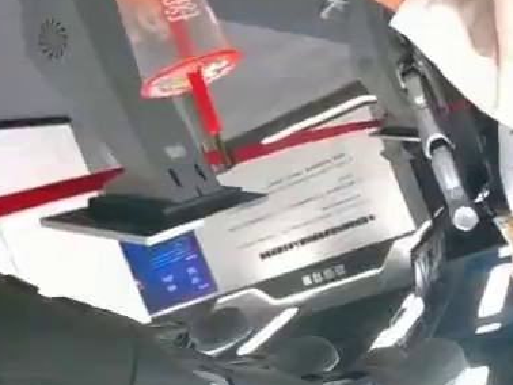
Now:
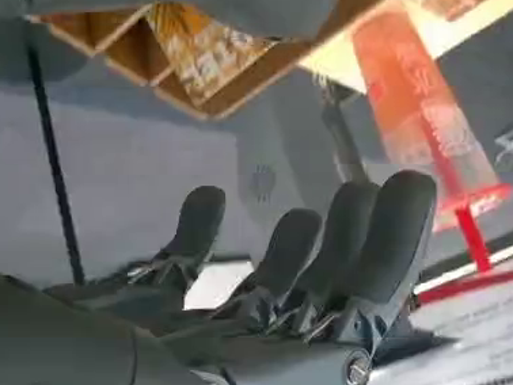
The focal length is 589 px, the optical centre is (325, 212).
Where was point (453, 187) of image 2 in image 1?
[184, 51]
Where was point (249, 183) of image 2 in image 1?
[35, 36]
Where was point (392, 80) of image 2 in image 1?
out of view
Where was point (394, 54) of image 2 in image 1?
out of view
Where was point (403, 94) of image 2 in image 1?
out of view
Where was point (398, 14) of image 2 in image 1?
out of view
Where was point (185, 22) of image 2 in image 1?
out of view
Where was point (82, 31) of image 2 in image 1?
out of view
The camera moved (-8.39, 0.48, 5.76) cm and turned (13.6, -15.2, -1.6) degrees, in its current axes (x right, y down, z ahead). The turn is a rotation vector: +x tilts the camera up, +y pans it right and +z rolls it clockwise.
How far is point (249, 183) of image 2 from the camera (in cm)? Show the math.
Match in image 1: (35, 36)
Lens distortion: small
With the camera's turn undone = (35, 36) rotated by (-13.6, 15.2, 1.6) degrees = (221, 185)
Parallax in x = 221 − 249 = -28 px
Pixels from centre = 221 − 325 = -104 px
Depth = (focal length × move right − pixels from centre × move ahead) ÷ parallax = (589 × (-8.39) − (-104) × 5.76) ÷ (-28) = (-4941.71 − (-599.04)) ÷ (-28) = -4342.67 ÷ (-28) = 155.1 cm
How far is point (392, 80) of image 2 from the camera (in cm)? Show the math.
Match in image 1: out of view, so can't triangulate
Estimated depth ≈ 49.0 cm
